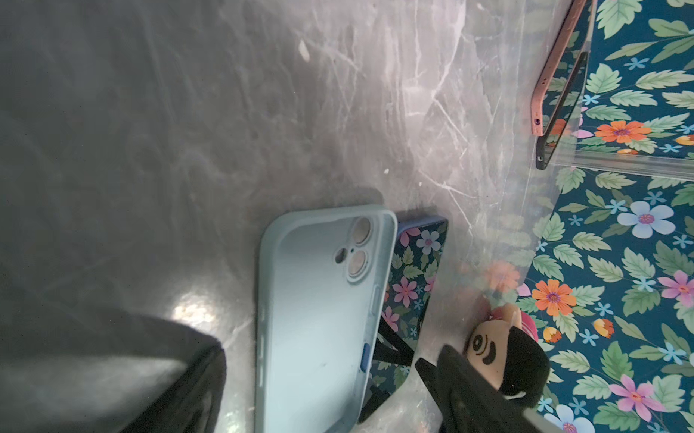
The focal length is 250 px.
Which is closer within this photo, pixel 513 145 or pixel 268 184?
pixel 268 184

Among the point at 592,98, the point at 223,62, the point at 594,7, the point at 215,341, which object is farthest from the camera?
the point at 592,98

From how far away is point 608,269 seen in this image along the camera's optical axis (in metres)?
0.667

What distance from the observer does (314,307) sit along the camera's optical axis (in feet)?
0.412

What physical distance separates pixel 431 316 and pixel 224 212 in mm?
233

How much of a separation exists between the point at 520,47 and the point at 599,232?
718 millimetres

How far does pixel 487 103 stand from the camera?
21.0 cm

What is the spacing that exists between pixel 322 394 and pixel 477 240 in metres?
0.232

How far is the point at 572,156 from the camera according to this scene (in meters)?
0.723

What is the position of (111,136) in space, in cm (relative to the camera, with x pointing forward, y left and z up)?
(5.7, 5.7, 1.8)

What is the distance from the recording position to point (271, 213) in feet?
0.307

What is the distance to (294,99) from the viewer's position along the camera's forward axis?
0.291 ft

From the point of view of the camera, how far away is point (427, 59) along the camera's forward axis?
138 millimetres

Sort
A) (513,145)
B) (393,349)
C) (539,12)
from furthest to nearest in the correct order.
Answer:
1. (513,145)
2. (539,12)
3. (393,349)

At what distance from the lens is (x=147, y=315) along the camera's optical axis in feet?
0.237

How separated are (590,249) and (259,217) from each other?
91.0 centimetres

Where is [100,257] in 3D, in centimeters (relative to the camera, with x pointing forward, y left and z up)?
(6.1, 6.4, -1.0)

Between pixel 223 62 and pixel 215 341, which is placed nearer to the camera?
pixel 223 62

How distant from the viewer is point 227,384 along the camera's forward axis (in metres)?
0.100

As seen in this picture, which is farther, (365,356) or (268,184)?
(365,356)

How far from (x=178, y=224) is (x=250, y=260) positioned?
28 millimetres

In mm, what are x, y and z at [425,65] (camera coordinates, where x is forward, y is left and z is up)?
(138, -42, 76)

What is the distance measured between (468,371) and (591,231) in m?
0.870
